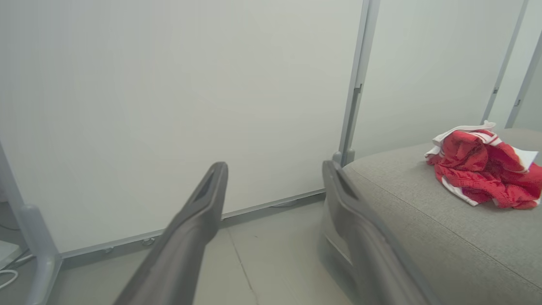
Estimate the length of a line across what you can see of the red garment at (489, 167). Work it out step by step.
Physical span ≈ 13.1 cm
Edges: (473, 205), (502, 141)
Span in pixels = sqrt((502 - 473)^2 + (205 - 141)^2) = 70 px
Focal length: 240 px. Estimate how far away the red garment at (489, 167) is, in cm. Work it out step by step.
Distance from the camera = focal length * physical span / span in pixels = 240 * 13.1 / 70 = 44.9 cm
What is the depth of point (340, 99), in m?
0.854
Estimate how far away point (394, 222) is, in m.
0.471
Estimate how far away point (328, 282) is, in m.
0.668
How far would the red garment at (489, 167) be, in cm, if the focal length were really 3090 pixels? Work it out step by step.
Distance from the camera = focal length * physical span / span in pixels = 3090 * 13.1 / 70 = 578.3 cm
